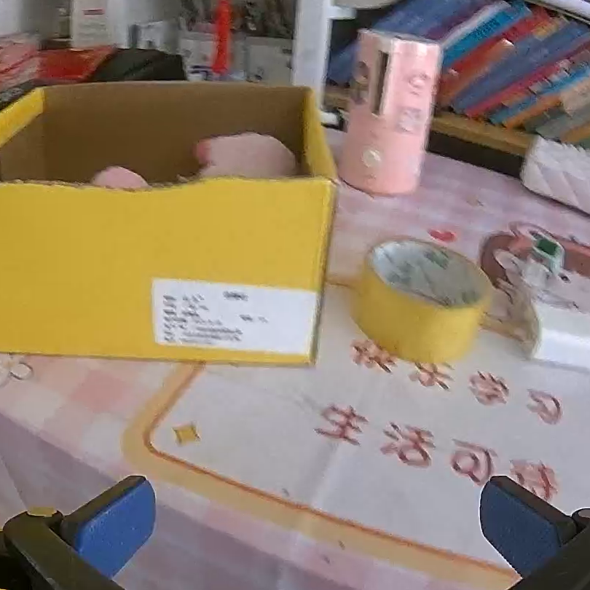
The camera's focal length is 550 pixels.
The yellow tape roll near [417, 324] or the yellow box, farther from camera?
A) the yellow box B) the yellow tape roll
B
What would you say the width of the yellow tape roll near [417, 324] is?
A) 80 mm B) 18 mm C) 38 mm
A
From the yellow box near [41, 261], how far is the white quilted purse near [562, 172]?
A) 541 mm B) 5238 mm C) 2457 mm D) 1152 mm
A
